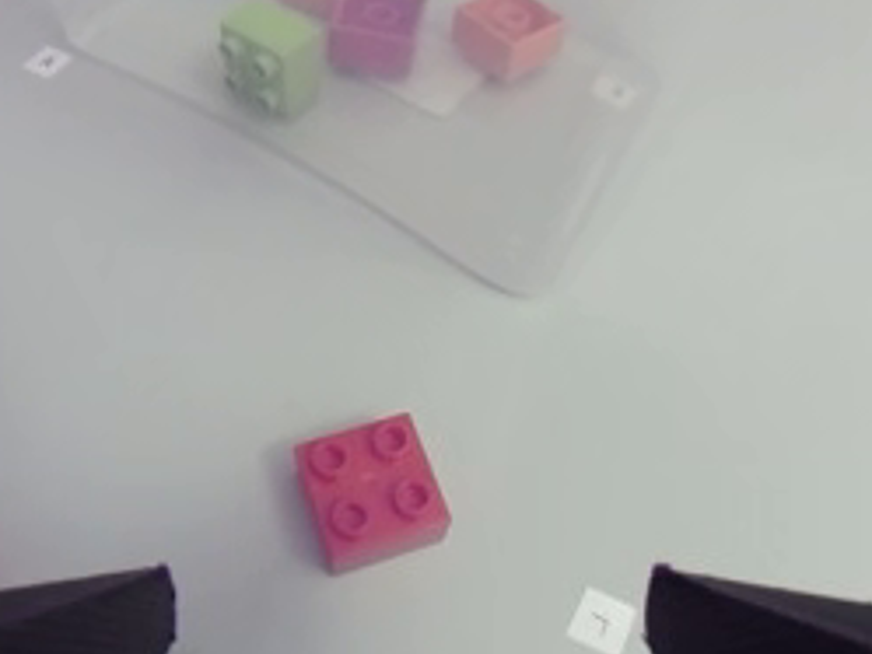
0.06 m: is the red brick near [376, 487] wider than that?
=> No.
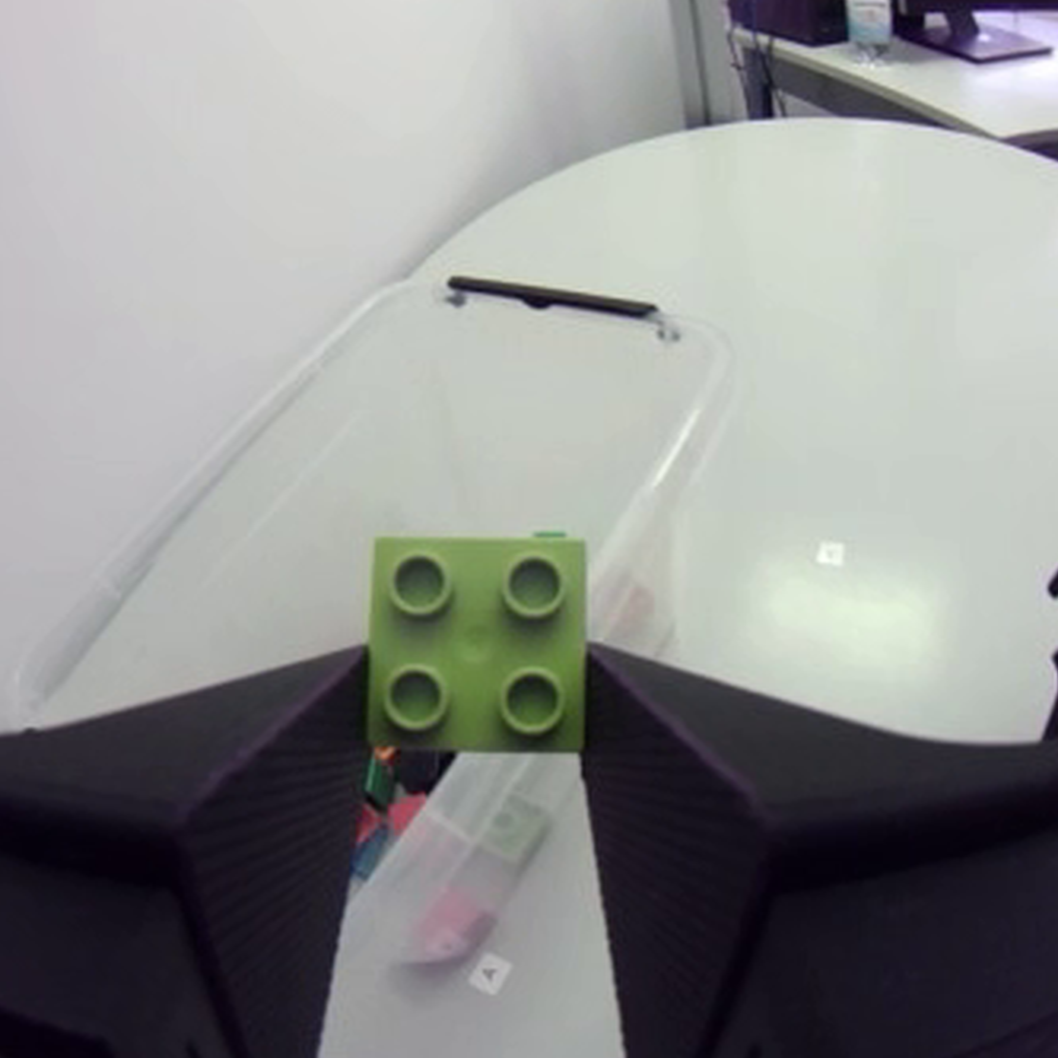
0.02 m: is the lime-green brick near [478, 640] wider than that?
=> Yes.
